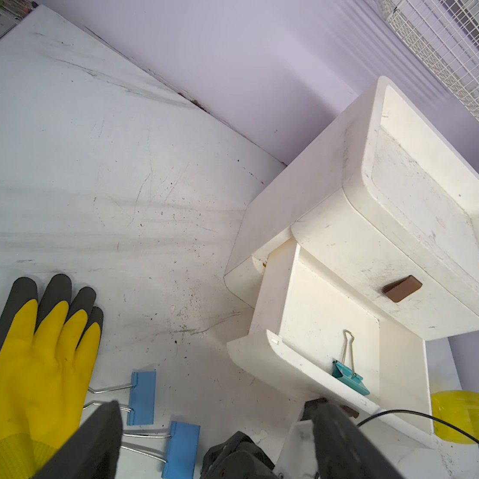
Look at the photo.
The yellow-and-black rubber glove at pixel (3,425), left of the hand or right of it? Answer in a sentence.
In this image, the yellow-and-black rubber glove at pixel (3,425) sits on the gripper's left.
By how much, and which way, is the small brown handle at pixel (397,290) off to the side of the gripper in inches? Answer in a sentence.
Lining my fingers up with the small brown handle at pixel (397,290) takes a sideways move of 8.0 in to the right.
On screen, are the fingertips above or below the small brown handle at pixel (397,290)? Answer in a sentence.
In the picture, the fingertips are below the small brown handle at pixel (397,290).
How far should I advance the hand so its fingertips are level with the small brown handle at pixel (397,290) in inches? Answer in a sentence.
Depth-wise, along the approach, the small brown handle at pixel (397,290) lies in front of the fingers by 8.6 in.
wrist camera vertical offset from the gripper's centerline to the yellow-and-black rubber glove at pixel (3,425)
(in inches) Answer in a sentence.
The up/down move of the end effector in its own frame that lines it up with the yellow-and-black rubber glove at pixel (3,425) is 5.3 in down.
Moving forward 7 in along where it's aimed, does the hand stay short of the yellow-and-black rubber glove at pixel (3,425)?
No
